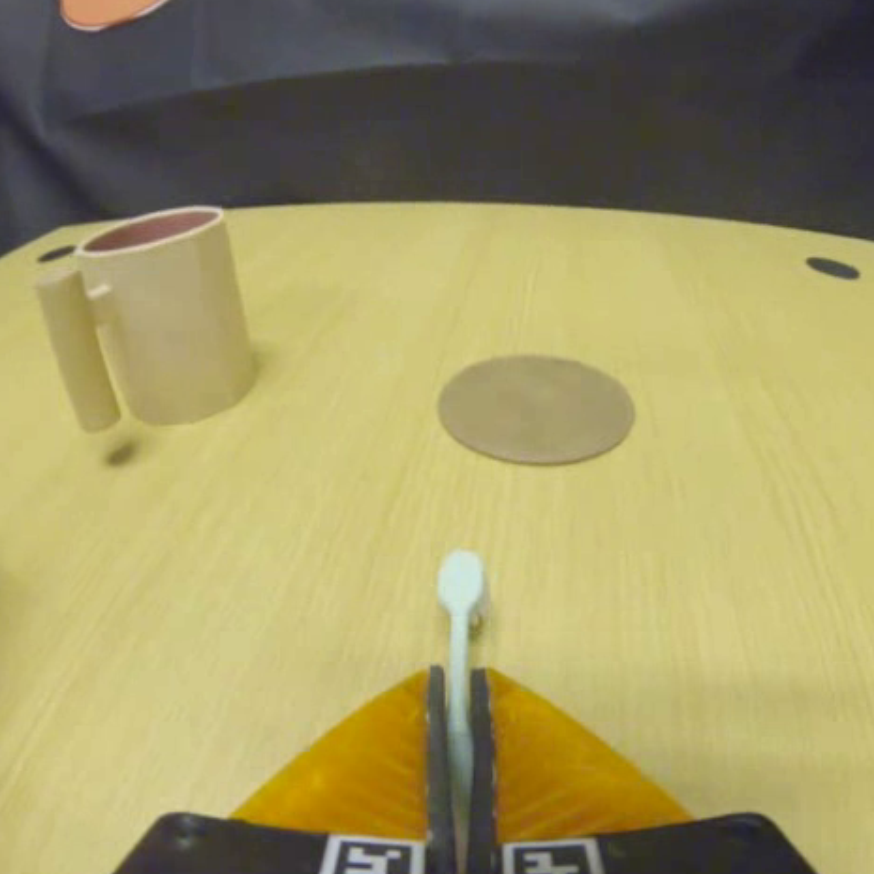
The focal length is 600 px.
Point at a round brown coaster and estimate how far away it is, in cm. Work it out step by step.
Pixel: (530, 408)
Edge pixels: (438, 409), (634, 409)
Span in the image = 634 - 438 = 196 px
Physical span ~ 9.6 cm
Depth = focal length * physical span / span in the image = 600 * 9.6 / 196 = 29.4 cm
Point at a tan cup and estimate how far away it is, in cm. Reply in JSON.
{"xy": [147, 290], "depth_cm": 24.5}
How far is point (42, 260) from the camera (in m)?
0.574
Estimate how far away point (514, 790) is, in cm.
8.8
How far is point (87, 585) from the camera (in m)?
0.196
